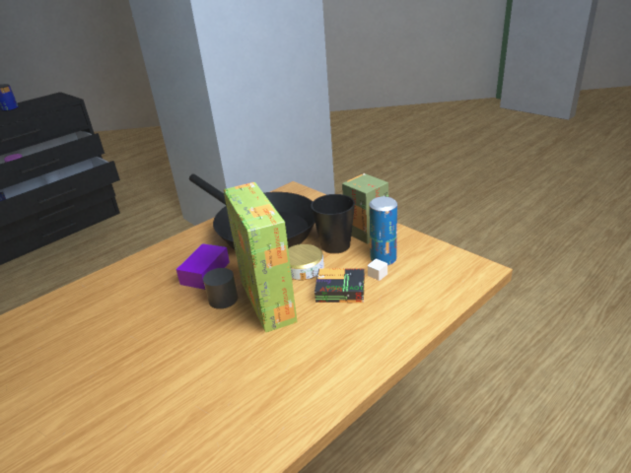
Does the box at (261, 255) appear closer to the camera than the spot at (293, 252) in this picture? yes
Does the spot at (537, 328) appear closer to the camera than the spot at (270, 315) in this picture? no
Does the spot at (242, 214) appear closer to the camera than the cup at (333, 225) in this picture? yes
